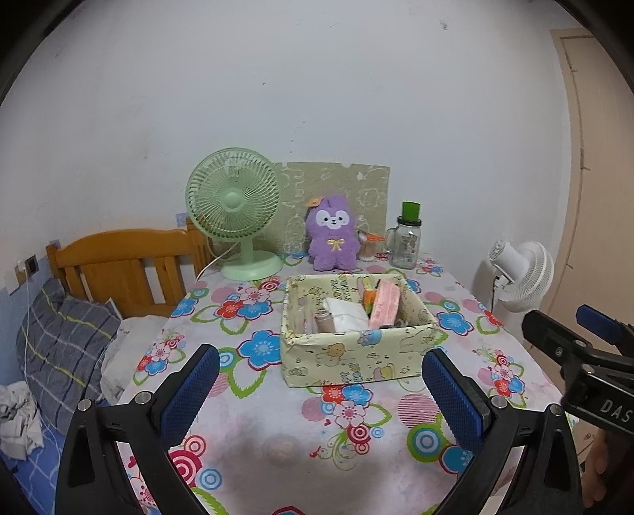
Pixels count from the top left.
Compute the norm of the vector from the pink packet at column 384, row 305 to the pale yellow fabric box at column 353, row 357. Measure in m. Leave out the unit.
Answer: 0.116
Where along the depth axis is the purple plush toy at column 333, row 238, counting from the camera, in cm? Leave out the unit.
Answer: 63.7
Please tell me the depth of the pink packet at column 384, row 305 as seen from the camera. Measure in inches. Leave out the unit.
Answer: 14.4
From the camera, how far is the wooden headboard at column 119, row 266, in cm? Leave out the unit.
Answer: 69.3
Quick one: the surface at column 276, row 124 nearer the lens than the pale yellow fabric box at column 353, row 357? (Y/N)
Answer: N
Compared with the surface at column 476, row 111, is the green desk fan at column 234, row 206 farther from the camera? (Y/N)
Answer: N
